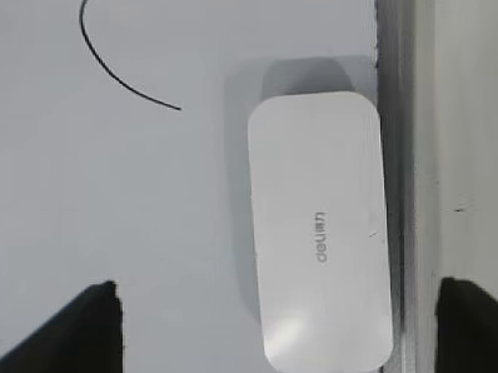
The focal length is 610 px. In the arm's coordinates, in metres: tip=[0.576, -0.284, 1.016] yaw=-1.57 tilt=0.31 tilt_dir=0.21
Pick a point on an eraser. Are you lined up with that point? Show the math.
Eraser: pixel (319, 232)
Where the gripper would land: (292, 207)
Error right in the image ≈ 0.012 m
Error up in the image ≈ -0.011 m
Image right, in the arm's axes = (cos(yaw), sin(yaw)) = (cos(-1.57), sin(-1.57)) = (0.001, -1.000)
Image up, in the arm's axes = (-sin(yaw), cos(yaw)) = (1.000, 0.001)
Move = error right · image right + error up · image up = 0.012 · (0.001, -1.000) + (-0.011) · (1.000, 0.001) = (-0.011, -0.012) m
New position = tip + move = (0.576, -0.284) + (-0.011, -0.012) = (0.565, -0.296) m
Length of the move = √((-0.011)² + (-0.012)²) = 0.016 m
Lined up (within 0.02 m)? 0.016 < 0.02, so yes
